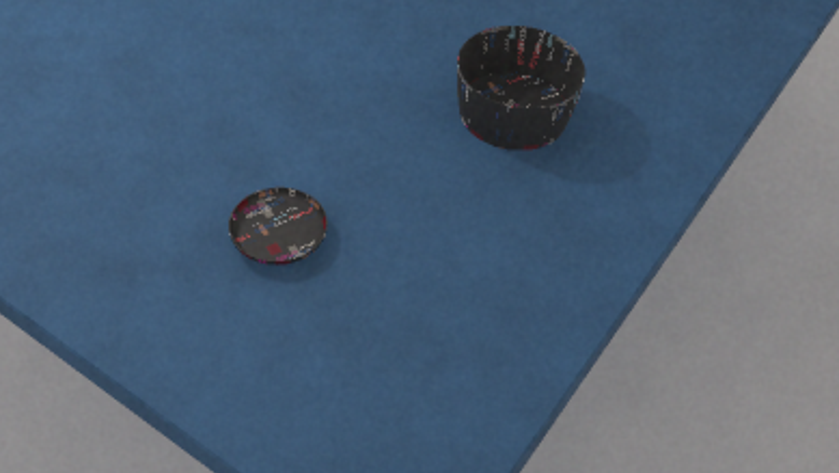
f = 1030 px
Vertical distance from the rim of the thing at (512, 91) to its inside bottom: 2.2 inches
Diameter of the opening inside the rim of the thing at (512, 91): 4.8 inches
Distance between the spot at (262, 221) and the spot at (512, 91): 11.8 inches
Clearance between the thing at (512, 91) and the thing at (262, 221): 7.0 inches
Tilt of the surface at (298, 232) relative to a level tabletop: 0 degrees
